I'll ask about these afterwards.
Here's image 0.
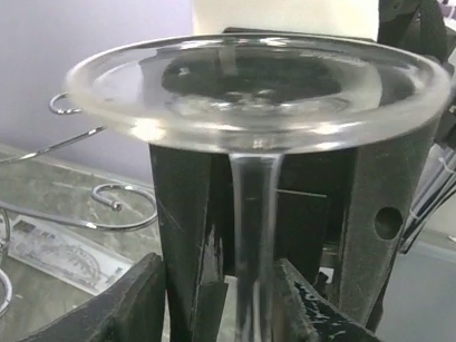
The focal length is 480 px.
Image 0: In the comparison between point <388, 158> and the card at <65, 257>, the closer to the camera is point <388, 158>.
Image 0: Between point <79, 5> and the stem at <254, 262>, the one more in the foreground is the stem at <254, 262>.
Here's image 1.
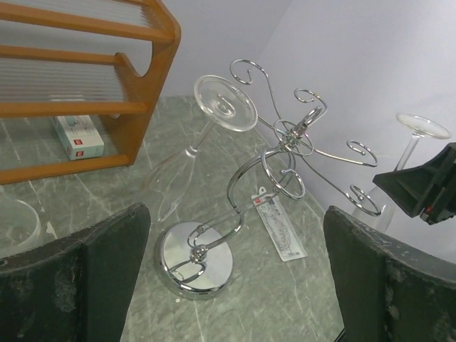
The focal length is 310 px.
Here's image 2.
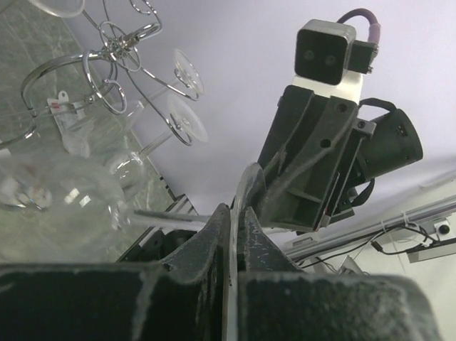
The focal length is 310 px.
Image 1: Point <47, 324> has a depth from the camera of 3.0 in.
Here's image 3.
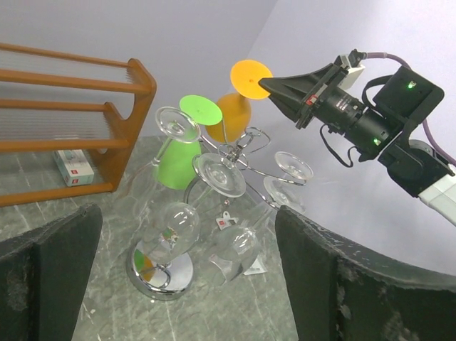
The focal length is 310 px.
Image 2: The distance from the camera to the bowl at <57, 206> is 21.9 in.
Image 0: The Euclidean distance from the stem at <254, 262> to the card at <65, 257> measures 22.1 in.
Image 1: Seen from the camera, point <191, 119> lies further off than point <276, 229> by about 5.2 in.
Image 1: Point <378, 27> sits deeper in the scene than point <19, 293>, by 24.5 in.
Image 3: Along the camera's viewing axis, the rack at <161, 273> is 23.9 in out.
